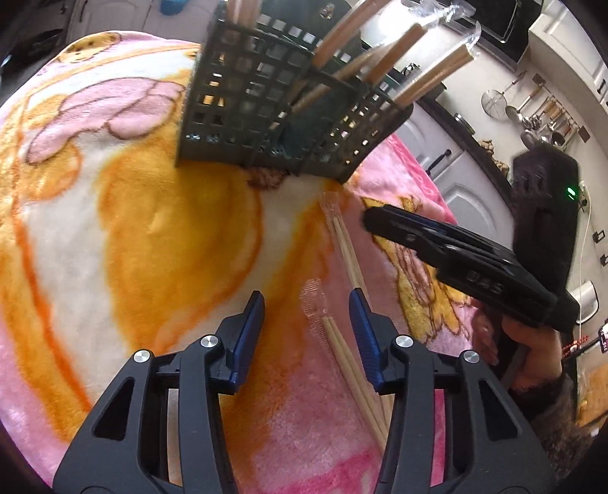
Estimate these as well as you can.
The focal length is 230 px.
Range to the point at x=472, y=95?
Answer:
Roughly 824 millimeters.
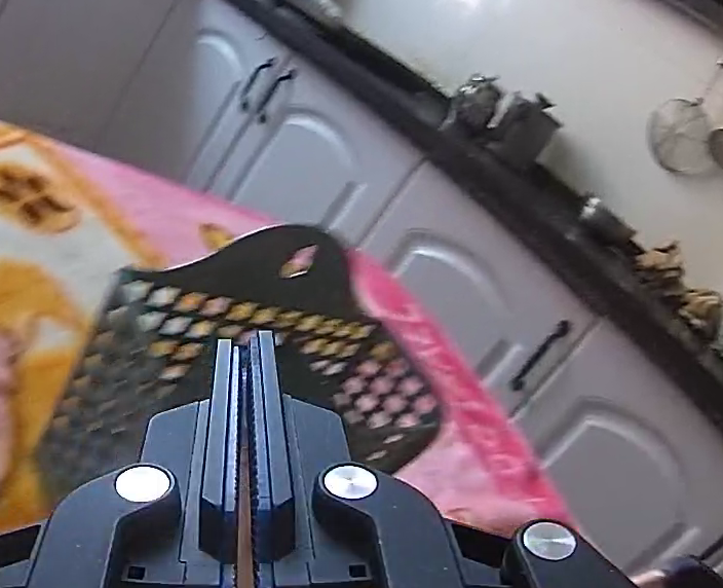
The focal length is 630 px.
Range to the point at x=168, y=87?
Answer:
Roughly 1409 millimeters.
